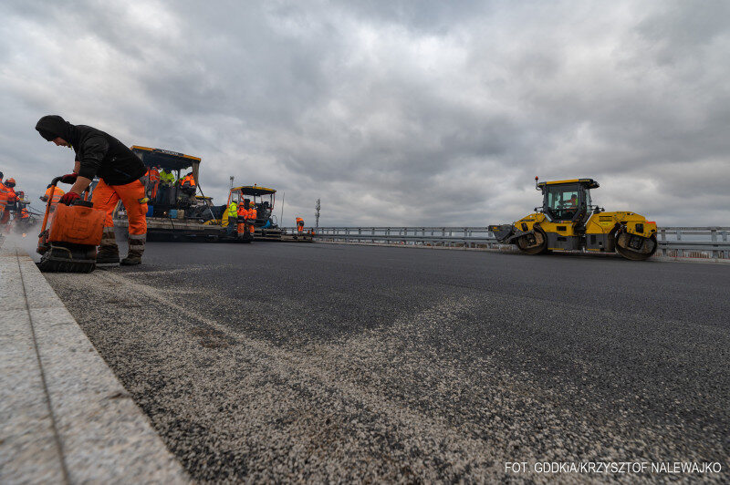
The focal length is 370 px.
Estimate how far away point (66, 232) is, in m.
3.031
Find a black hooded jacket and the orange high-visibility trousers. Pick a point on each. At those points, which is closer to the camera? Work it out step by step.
Black hooded jacket: pixel (95, 150), depth ≈ 326.4 cm
Orange high-visibility trousers: pixel (129, 201), depth ≈ 388.0 cm
Depths: 326.4 < 388.0
Closer to the camera: black hooded jacket
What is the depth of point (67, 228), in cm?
302.9
